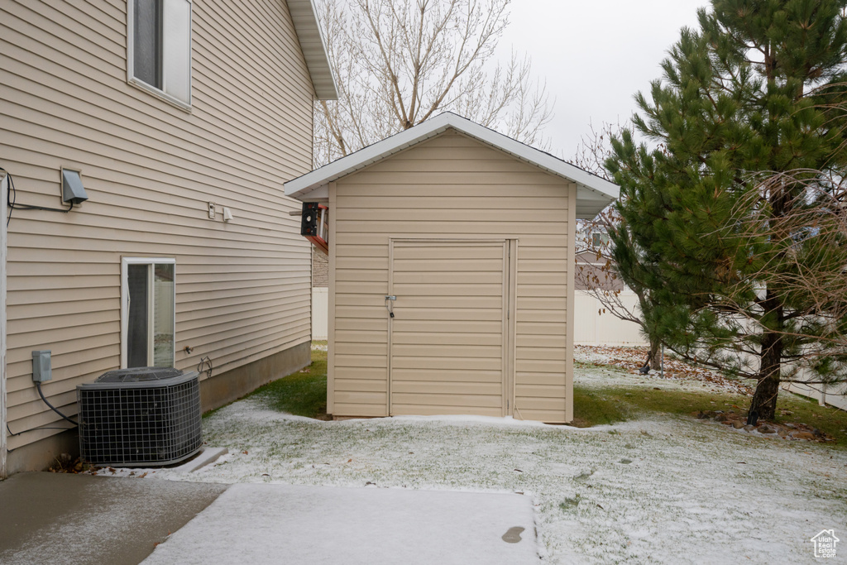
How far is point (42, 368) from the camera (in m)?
4.891
